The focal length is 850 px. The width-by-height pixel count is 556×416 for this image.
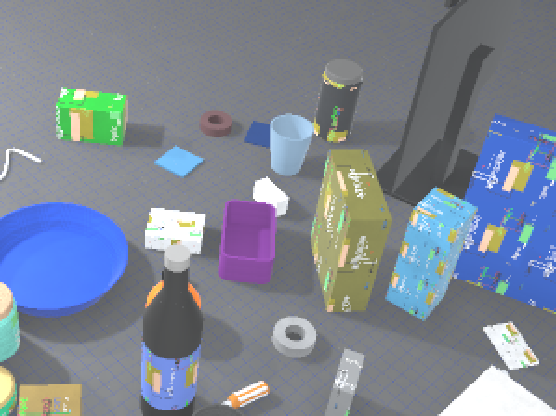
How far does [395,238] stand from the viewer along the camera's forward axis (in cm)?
151.1

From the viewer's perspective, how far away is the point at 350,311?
136.3cm

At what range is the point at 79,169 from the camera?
154.3 cm

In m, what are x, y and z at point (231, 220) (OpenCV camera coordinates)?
(-0.082, 0.021, 1.479)

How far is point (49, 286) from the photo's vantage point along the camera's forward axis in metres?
1.314

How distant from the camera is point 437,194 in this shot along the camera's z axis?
130.2 cm

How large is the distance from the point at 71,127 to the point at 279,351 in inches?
24.39

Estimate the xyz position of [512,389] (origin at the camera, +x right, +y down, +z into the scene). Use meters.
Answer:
(0.331, 0.258, 1.228)

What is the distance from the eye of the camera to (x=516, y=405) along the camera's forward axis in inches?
47.51

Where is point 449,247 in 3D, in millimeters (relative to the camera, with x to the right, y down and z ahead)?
(250, 59, 1265)

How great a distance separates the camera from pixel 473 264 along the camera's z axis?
1424 millimetres

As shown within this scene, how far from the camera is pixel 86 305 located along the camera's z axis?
127.3 cm

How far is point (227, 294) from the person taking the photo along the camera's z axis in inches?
53.46

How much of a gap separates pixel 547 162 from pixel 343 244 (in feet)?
1.042
